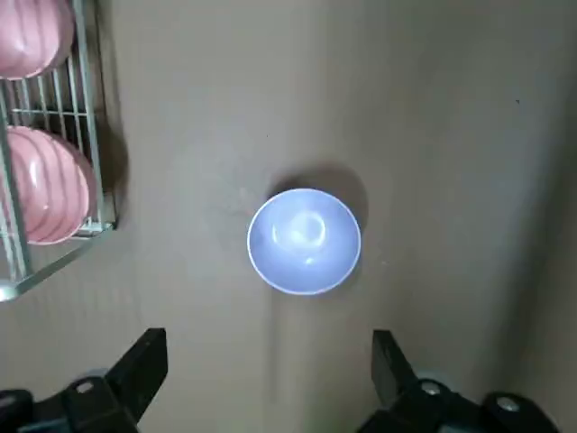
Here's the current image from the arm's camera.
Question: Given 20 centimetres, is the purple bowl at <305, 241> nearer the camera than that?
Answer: No.

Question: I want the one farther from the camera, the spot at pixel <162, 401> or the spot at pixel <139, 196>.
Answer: The spot at pixel <162, 401>.

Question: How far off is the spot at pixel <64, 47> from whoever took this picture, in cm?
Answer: 36.8 centimetres.

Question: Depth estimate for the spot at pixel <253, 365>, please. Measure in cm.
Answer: 54.2 centimetres.

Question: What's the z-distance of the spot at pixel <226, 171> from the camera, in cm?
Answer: 45.3 centimetres.

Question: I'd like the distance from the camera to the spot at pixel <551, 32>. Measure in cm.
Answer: 39.3 centimetres.

